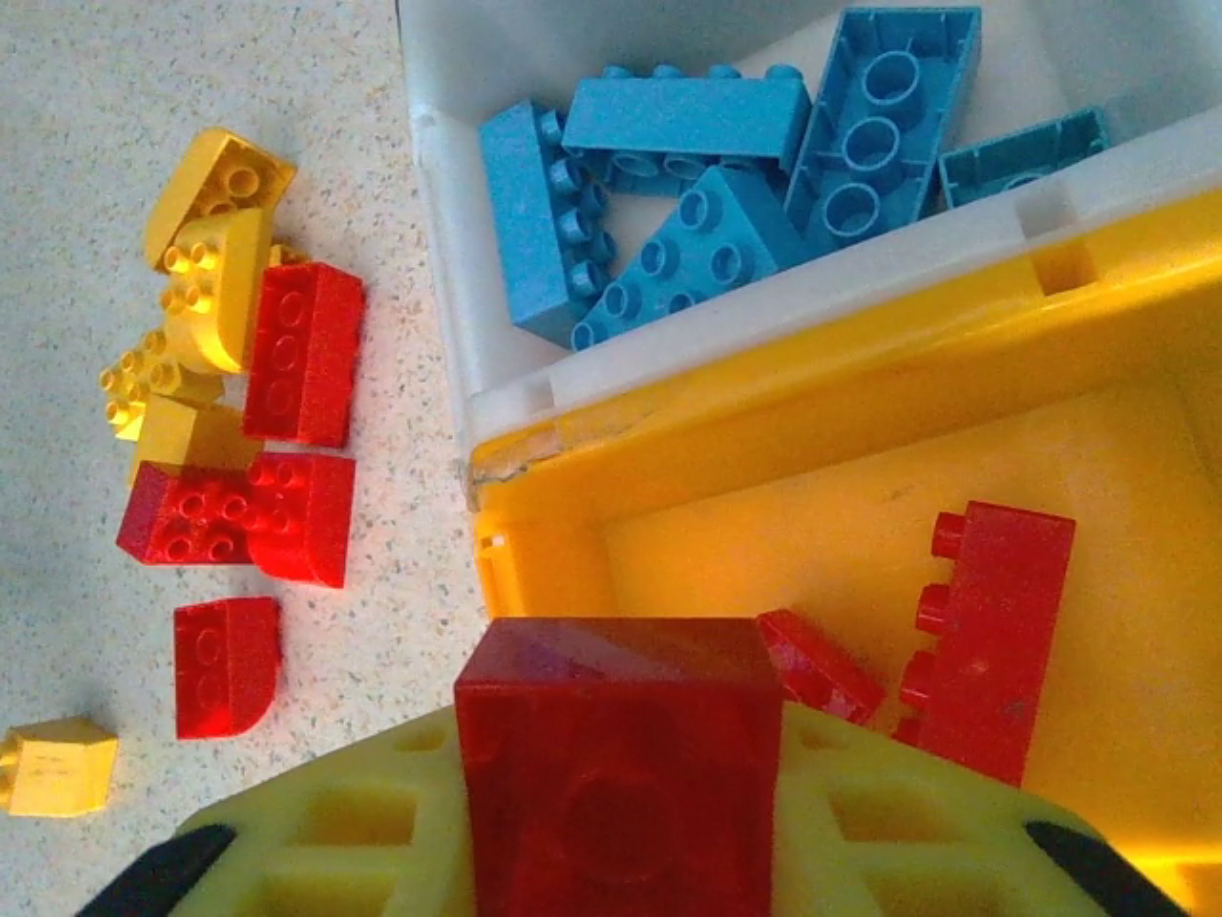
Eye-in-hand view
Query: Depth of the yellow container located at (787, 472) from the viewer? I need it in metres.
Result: Roughly 0.189 m
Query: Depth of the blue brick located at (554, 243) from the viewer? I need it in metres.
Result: Roughly 0.200 m
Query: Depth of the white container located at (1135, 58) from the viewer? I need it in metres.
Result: Roughly 0.130 m
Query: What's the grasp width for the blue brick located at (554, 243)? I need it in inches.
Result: Roughly 1.2 in
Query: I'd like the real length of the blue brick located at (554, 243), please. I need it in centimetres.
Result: Roughly 6.4 cm
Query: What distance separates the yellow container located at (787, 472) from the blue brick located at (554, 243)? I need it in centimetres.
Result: Roughly 8.6 cm
